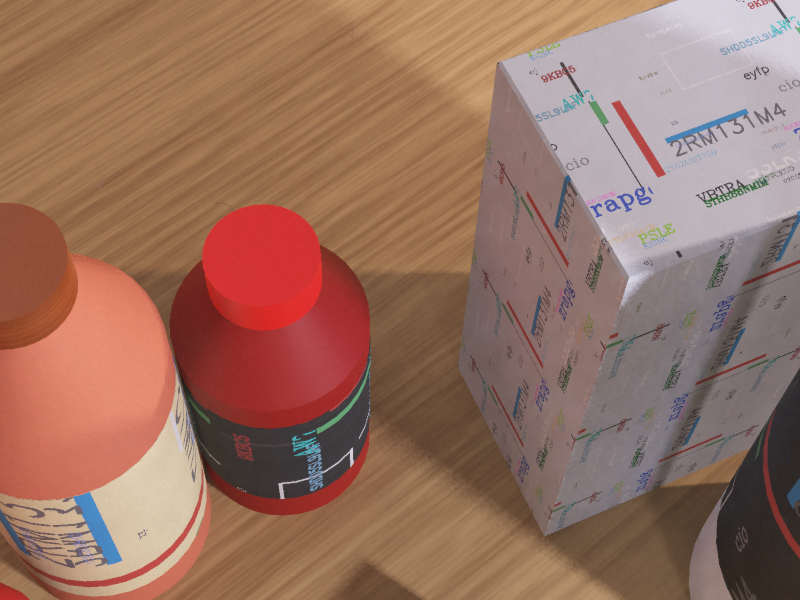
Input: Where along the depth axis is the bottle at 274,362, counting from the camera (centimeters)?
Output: 37.4 cm.
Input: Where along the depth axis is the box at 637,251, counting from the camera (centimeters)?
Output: 30.9 cm.
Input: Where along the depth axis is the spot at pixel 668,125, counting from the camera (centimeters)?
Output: 32.5 cm.
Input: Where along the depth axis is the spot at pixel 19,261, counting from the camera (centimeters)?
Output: 31.0 cm.
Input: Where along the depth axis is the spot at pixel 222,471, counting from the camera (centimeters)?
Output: 43.4 cm.
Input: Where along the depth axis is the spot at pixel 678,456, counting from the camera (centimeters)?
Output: 43.7 cm.
